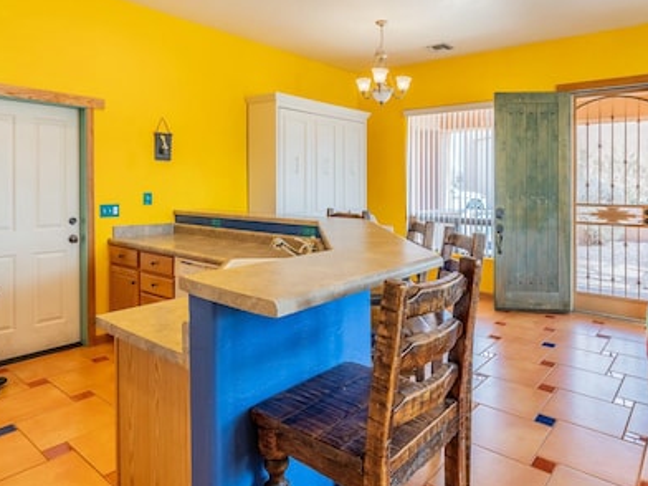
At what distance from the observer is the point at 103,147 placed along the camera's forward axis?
4011 millimetres

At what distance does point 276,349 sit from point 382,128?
17.9ft

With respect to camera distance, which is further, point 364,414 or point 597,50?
point 597,50

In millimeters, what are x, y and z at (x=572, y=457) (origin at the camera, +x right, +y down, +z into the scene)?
(1251, 1066, 2269)

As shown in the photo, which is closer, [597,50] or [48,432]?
[48,432]

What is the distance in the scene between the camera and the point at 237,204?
5132 mm

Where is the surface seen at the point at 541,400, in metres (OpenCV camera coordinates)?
(1.38, 0.99, 2.86)

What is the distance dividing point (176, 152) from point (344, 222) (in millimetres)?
2204

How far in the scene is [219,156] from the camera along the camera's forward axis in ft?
16.0

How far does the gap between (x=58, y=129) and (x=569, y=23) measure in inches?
186

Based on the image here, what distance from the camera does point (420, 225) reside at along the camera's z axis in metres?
2.81

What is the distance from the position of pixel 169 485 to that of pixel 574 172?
4.80 metres

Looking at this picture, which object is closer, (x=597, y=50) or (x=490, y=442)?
(x=490, y=442)

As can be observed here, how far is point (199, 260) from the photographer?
324cm

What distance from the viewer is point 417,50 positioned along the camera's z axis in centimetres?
527

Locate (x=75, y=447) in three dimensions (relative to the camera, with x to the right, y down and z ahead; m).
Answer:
(-1.26, 1.03, 2.52)

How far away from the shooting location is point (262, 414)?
3.94 ft

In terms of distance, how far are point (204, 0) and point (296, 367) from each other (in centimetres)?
373

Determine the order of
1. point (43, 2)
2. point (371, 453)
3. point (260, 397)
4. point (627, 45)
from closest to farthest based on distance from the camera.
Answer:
point (371, 453), point (260, 397), point (43, 2), point (627, 45)

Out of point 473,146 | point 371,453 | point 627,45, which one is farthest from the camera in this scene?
point 473,146

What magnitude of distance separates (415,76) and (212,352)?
217 inches

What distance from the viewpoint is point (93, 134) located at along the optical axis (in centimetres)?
393

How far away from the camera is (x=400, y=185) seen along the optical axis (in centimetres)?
618
